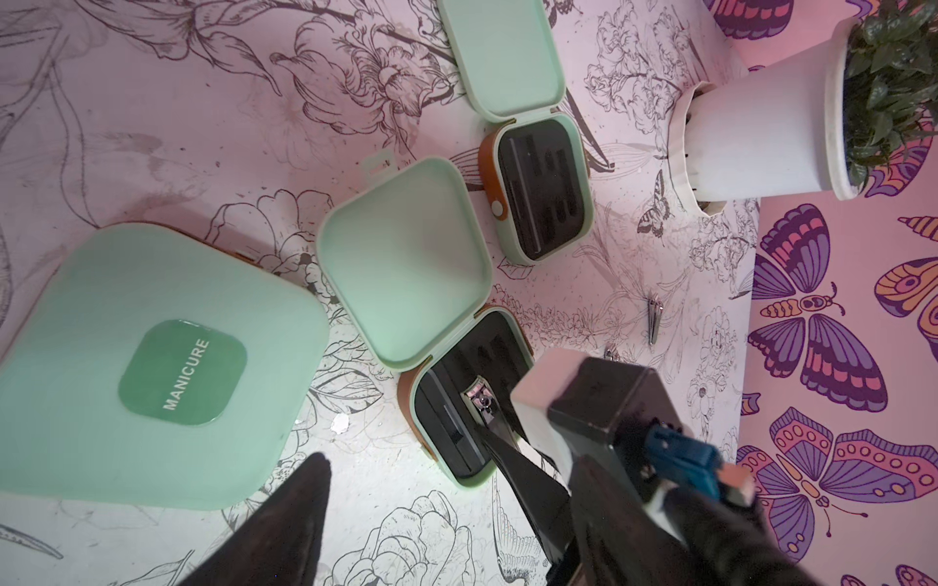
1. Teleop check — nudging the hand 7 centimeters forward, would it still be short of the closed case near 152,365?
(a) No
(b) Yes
a
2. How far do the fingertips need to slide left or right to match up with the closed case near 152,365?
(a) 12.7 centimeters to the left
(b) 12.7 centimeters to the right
a
